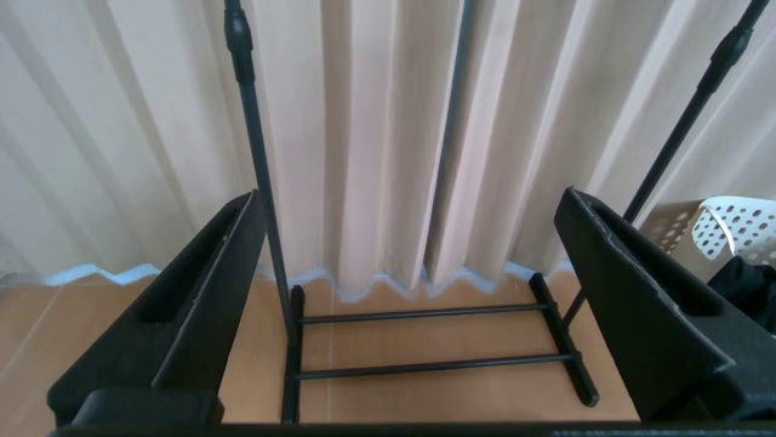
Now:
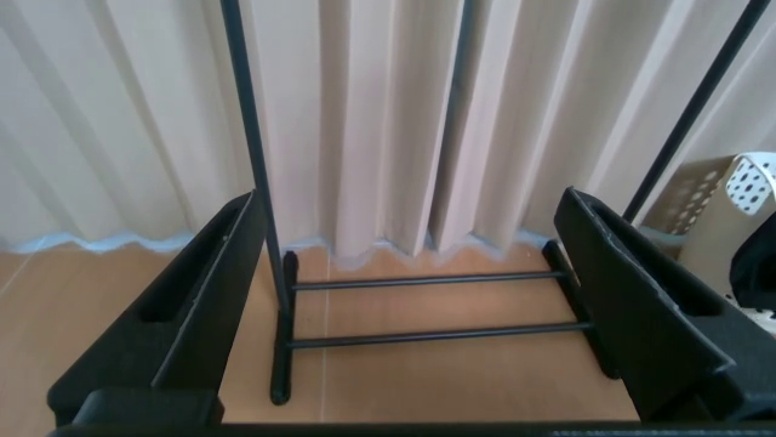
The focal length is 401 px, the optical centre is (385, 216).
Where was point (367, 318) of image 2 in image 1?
[368, 350]
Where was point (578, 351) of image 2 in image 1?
[559, 381]
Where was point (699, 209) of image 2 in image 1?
[672, 244]
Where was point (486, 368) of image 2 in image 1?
[475, 398]
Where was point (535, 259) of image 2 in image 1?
[522, 291]
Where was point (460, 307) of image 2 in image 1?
[452, 339]
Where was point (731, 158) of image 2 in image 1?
[699, 203]
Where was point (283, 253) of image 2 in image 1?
[290, 286]
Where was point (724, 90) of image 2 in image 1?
[688, 148]
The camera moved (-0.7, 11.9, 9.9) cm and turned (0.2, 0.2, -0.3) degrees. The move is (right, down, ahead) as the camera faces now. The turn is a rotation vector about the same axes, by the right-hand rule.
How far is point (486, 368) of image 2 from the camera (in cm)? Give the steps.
Match in image 1: (475, 398)
Lens distortion: small
Corrected for the turn = (475, 398) rotated by (-0.2, -0.2, 0.3) degrees = (473, 400)
Disparity in y = 400 - 368 = 32 px
Pixels from centre = 400 - 216 = 184 px
Depth = (focal length · move down - pixels from centre · move ahead) / disparity = (401 · 11.9 - 184 · 9.9) / 32 = (4771.9 - 1821.6) / 32 = 2950.3 / 32 = 92.2 cm
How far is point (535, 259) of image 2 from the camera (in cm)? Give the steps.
Match in image 1: (522, 291)
Lens distortion: small
Corrected for the turn = (522, 291) rotated by (-0.2, -0.2, 0.3) degrees = (520, 293)
Disparity in y = 293 - 259 = 34 px
Pixels from centre = 293 - 216 = 77 px
Depth = (focal length · move down - pixels from centre · move ahead) / disparity = (401 · 11.9 - 77 · 9.9) / 34 = (4771.9 - 762.3) / 34 = 4009.6 / 34 = 117.9 cm
